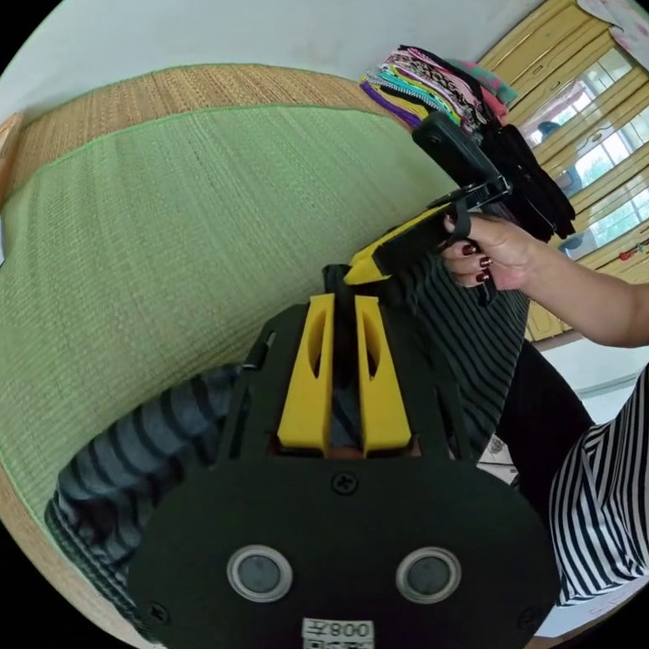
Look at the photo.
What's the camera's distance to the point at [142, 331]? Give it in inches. 7.0 in
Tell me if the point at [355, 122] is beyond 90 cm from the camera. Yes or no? No
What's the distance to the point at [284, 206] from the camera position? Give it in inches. 11.0 in
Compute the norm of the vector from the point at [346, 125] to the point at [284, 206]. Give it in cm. 34.5 cm
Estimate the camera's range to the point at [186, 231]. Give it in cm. 21.7 cm
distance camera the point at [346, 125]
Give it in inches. 16.4 in
